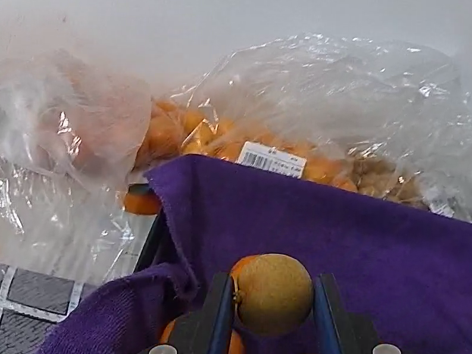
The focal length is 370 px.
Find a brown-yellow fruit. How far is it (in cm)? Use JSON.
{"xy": [273, 287], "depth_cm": 11.3}
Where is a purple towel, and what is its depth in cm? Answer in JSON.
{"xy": [425, 273], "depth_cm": 28.8}
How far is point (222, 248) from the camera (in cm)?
24.7
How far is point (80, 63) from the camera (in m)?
0.28
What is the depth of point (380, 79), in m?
0.37
